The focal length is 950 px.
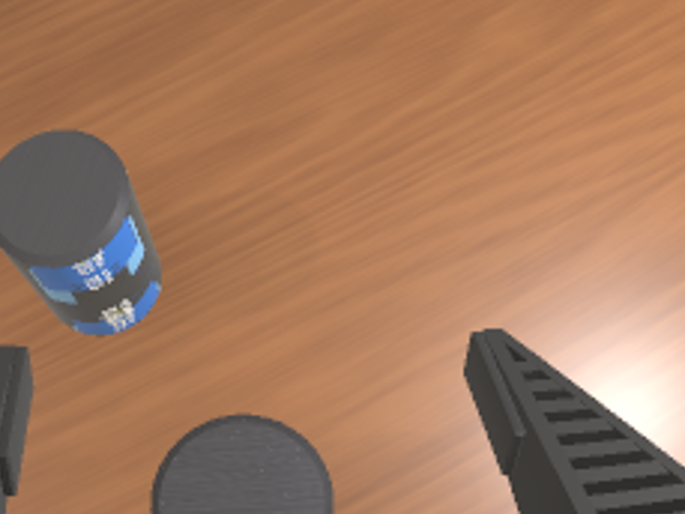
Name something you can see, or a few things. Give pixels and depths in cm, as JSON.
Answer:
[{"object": "can", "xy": [240, 491], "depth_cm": 36.8}]

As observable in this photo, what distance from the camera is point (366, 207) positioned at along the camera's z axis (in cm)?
53.0

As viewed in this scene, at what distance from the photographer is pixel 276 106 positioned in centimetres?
54.9

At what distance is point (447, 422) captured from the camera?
0.493 metres

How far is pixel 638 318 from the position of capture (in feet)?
1.698
